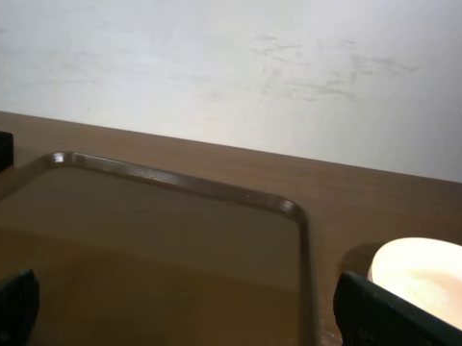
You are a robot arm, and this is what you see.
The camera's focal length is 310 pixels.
Prompt: To grab the brown tray located at (165, 253), do I steer left or right?
Response: left

Prompt: Along the direction of approach, how far does the brown tray located at (165, 253) lie ahead of the tips? I need it in cm.
Response: 20.4

